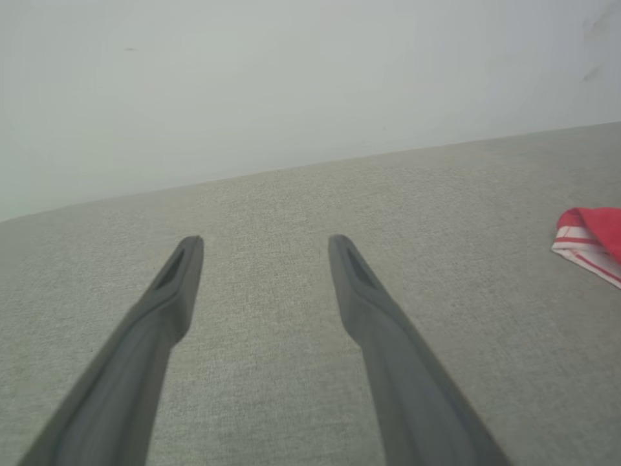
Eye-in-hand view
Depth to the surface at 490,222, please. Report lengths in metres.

0.277 metres

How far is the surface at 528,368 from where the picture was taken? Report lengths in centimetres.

18.0 centimetres

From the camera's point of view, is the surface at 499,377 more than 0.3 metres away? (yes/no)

No

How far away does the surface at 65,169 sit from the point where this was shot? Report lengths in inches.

21.2 inches

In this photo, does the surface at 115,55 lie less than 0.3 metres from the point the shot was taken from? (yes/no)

No

